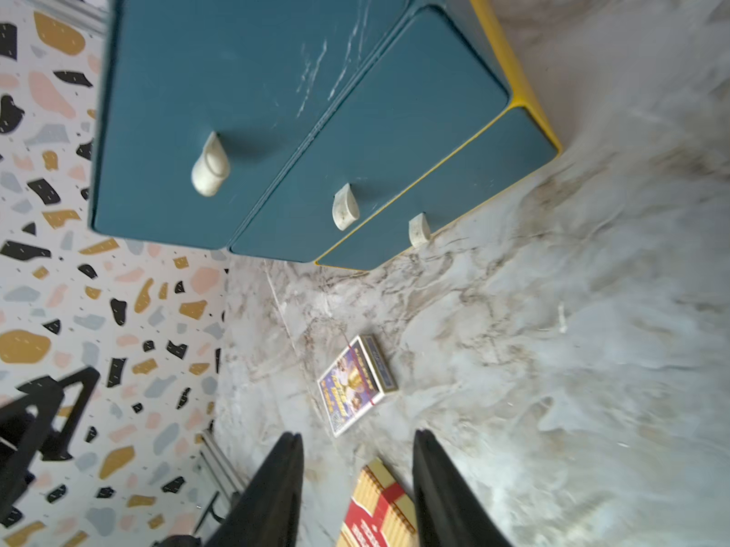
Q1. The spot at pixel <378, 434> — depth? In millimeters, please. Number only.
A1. 296

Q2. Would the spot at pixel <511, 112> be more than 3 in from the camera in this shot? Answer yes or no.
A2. Yes

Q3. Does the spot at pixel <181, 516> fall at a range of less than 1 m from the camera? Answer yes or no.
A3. Yes

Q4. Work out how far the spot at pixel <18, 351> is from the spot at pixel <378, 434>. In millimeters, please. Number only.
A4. 621

